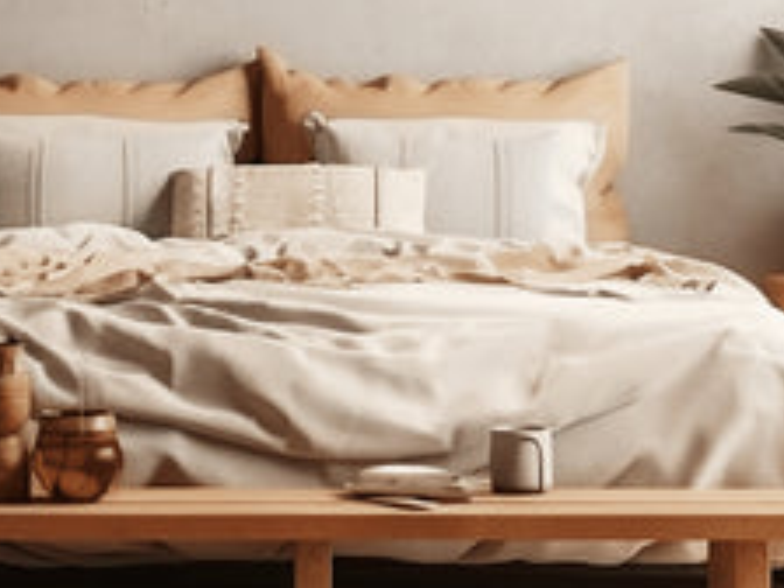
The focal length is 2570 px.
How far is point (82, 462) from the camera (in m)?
3.69
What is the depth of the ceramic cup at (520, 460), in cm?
375.6
